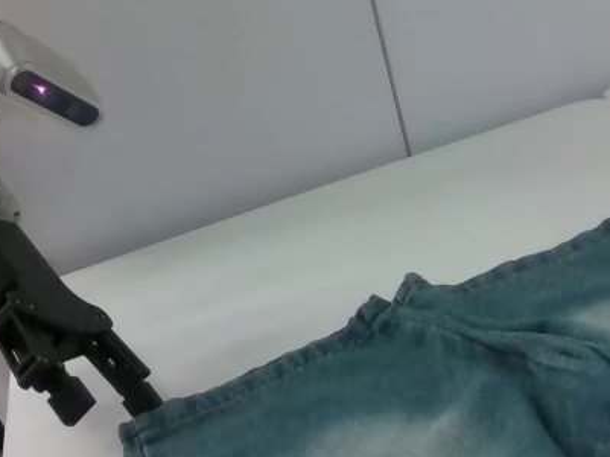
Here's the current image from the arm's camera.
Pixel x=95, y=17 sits 81.1 centimetres from the camera.
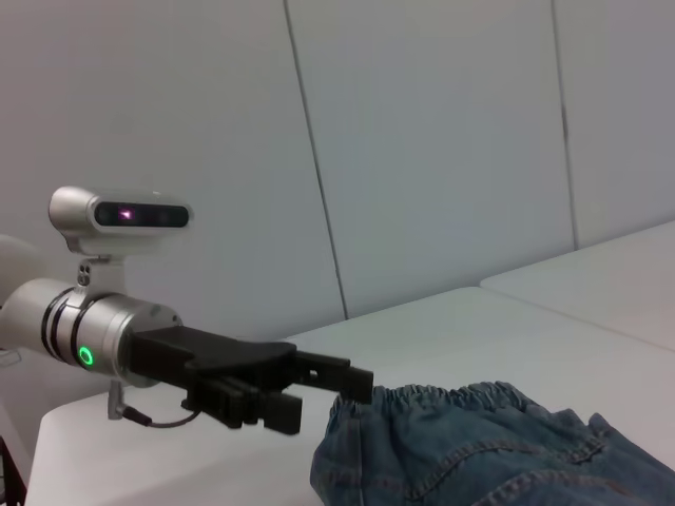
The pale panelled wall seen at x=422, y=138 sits 87.6 centimetres from the camera.
